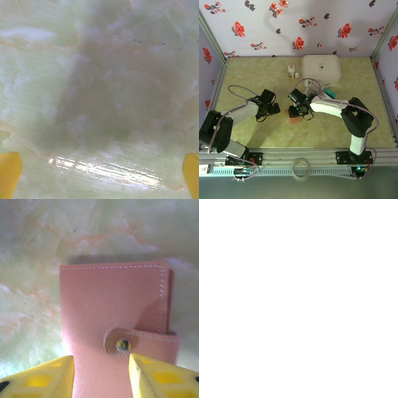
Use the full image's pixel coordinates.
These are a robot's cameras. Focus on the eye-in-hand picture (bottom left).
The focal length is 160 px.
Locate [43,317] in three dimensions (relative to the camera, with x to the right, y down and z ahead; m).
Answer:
(-0.051, 0.017, 0.145)

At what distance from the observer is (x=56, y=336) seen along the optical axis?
14.4cm

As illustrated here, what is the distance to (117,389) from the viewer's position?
0.390 ft

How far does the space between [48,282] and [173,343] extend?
105 millimetres

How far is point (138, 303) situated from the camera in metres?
0.105

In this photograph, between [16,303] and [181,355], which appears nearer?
[181,355]

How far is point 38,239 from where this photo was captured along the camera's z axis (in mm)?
133

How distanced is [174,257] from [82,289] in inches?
2.59

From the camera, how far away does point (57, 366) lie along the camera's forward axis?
7.7cm

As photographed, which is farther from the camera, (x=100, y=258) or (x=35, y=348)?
(x=35, y=348)

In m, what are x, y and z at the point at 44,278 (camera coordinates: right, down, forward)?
(-0.047, -0.017, 0.138)

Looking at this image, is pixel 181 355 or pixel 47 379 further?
pixel 181 355

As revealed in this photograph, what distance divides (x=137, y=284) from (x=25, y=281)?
0.329ft

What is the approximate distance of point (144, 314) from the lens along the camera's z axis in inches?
4.09

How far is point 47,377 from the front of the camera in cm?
7.1

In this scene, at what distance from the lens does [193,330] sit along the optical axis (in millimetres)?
108

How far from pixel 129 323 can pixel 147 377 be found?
46 millimetres
